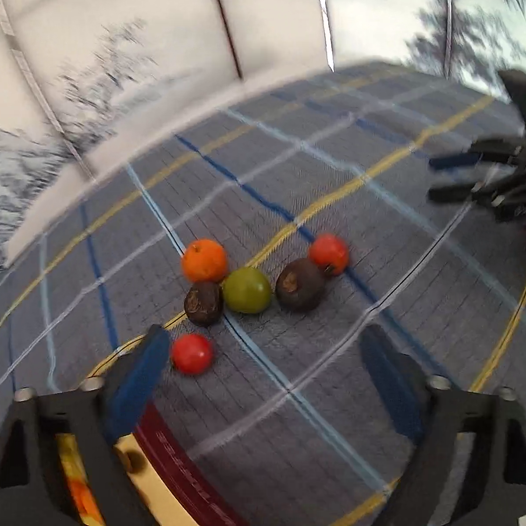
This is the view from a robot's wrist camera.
Q1. The rectangular tin near [180, 452] is the destination. Which way should the glossy red fruit near [328, 254] be pushed: left or right?
A1. left

Q2. Vertically in the image, from the rectangular tin near [180, 452] to the orange near [204, 260]: up or down?
A2. up

Q3. If the fingers spread to 2 cm, is the larger dark brown fruit near [300, 284] narrow enough for them?
A3. no

Q4. Is the smooth green fruit near [247, 289] wider than 2 cm across?
A4. yes

